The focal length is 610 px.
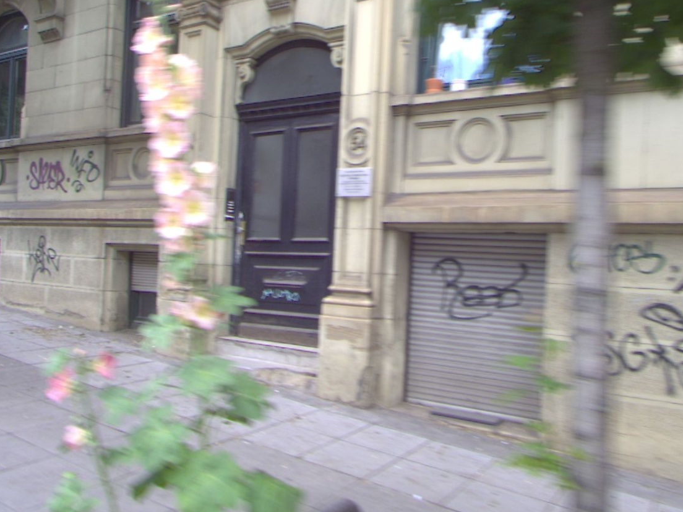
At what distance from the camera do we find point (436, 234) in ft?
17.9

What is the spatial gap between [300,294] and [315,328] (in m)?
0.43

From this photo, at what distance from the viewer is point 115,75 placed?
7.65m

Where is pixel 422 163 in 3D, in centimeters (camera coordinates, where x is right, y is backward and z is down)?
(71, -530, -77)

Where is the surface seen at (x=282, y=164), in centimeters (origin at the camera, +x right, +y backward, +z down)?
(-70, -729, -104)

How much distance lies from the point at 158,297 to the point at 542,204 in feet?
14.0

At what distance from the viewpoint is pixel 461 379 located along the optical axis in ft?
17.2

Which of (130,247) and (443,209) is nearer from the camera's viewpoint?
(443,209)

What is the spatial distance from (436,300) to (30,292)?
5.71 meters

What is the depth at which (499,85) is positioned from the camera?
7.54 ft

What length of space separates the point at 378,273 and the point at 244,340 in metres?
1.83

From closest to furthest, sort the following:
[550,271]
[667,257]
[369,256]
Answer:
[667,257] < [550,271] < [369,256]

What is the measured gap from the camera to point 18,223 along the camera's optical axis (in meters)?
8.36

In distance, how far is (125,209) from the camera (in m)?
7.12

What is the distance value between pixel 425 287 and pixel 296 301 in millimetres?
1423

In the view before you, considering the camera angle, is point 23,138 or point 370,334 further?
point 23,138

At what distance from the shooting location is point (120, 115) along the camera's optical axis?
7.72 metres

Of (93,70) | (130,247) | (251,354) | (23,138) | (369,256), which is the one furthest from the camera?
(23,138)

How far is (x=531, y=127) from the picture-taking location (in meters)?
4.83

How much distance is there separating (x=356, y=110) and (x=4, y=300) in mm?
5949

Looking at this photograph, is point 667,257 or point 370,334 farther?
point 370,334

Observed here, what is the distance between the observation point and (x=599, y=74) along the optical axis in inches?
66.9

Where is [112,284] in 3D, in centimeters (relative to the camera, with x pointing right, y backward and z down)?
(-276, -745, 33)
